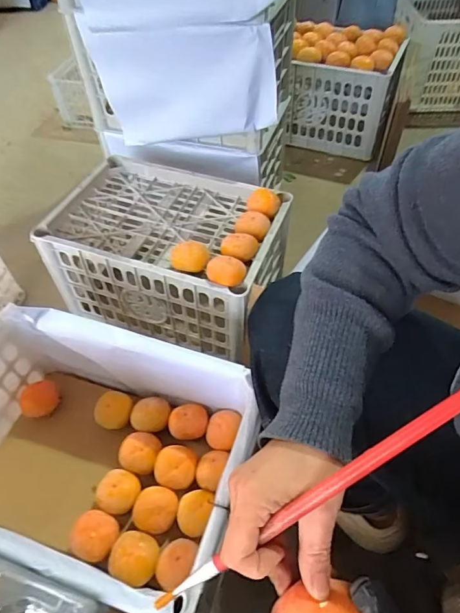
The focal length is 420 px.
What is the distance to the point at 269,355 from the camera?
42.5 cm

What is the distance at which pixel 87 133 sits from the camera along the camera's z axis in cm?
154.7

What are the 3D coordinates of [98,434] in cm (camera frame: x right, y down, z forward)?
(-21.8, 21.1, 68.8)

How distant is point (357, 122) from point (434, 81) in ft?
1.188

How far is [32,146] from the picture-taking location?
1.512 m

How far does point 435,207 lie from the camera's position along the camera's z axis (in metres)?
0.295

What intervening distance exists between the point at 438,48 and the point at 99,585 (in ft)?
5.227

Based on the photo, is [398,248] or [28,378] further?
[28,378]

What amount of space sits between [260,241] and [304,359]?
0.478m

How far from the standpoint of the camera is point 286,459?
0.885ft

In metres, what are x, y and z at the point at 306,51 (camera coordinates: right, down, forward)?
(0.223, -0.739, 1.204)

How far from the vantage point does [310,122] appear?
1334 millimetres

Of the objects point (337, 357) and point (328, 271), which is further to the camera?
point (328, 271)

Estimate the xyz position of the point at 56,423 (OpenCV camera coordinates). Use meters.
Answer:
(-0.289, 0.195, 0.695)

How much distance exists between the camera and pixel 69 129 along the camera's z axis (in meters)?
1.586

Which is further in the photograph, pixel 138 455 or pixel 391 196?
pixel 138 455

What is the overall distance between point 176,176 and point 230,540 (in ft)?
2.537

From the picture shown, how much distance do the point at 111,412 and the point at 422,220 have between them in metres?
0.536

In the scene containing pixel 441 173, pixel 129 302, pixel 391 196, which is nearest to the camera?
pixel 441 173

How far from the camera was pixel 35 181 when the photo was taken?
141.1 cm

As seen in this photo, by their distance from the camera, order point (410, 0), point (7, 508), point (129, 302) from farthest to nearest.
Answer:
point (410, 0)
point (129, 302)
point (7, 508)

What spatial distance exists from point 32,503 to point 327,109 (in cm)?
127.1

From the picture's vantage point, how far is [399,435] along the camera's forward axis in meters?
0.238
